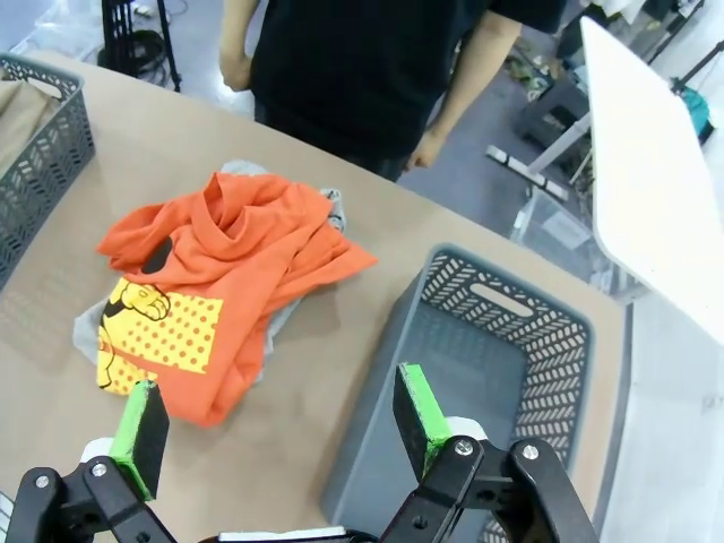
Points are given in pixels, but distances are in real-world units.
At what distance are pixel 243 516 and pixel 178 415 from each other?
0.13 metres

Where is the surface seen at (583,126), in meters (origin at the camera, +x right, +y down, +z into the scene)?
(0.984, -0.690, 1.553)

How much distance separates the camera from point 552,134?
2.04 meters

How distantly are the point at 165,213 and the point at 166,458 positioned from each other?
263 millimetres

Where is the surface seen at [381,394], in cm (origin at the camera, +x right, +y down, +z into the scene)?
(1.8, 9.4, 33.6)

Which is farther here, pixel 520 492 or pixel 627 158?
pixel 627 158

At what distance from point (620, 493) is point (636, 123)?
1440 millimetres

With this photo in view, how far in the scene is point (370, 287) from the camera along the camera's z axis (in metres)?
0.51

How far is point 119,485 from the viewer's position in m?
0.07

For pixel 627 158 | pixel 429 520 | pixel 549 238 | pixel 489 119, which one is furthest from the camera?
pixel 489 119

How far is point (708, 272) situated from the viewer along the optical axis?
807mm

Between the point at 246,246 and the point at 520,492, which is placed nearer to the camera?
the point at 520,492

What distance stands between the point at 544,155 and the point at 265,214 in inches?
71.28

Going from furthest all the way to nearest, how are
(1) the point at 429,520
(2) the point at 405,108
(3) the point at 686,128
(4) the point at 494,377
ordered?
(3) the point at 686,128 → (2) the point at 405,108 → (4) the point at 494,377 → (1) the point at 429,520

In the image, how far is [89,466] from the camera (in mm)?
79

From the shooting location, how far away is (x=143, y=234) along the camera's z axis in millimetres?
393

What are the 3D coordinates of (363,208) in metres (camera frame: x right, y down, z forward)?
(0.004, -0.098, 0.548)

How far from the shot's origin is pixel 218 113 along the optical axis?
0.55m

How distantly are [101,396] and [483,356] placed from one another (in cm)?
46.2

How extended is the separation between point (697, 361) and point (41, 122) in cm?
206.6

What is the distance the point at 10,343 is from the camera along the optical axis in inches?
14.11

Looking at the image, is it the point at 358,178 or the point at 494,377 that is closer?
the point at 494,377

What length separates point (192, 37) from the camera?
68.67 inches
